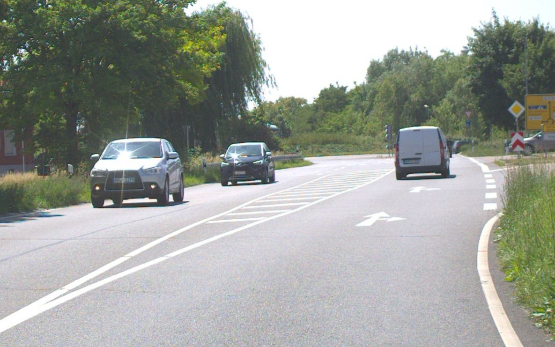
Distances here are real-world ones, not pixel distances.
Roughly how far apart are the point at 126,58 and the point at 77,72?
88.2 inches

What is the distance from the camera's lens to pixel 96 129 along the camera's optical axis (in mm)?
68766

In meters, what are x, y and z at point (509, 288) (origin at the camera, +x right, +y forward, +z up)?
(2.21, 15.36, -1.09)

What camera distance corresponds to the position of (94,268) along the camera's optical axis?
696 inches

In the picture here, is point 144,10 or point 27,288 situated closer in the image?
point 27,288

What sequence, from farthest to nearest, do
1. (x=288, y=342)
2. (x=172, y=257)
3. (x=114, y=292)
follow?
(x=172, y=257), (x=114, y=292), (x=288, y=342)

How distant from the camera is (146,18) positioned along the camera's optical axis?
217 ft

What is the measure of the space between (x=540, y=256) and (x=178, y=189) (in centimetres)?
2201

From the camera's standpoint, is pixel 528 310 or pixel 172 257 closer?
pixel 528 310

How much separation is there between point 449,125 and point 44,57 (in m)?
21.1

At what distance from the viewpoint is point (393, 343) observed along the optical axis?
1146 centimetres

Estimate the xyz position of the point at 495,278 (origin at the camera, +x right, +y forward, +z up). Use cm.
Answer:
(221, 1639, -105)

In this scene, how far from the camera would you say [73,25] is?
216 ft

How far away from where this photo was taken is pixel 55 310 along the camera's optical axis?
1342cm

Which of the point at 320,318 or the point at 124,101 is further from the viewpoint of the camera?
the point at 124,101

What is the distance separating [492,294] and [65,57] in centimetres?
5518

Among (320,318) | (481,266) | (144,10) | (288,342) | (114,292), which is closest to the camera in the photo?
(288,342)

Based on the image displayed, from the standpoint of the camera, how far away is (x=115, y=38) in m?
67.2

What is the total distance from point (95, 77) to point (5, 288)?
52.2 metres

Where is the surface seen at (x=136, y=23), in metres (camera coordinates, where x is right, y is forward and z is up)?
(-5.77, 65.79, 6.15)

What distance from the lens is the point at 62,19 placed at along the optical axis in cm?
6488

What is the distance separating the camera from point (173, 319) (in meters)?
12.8

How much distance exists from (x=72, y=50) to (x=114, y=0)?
6.33 m
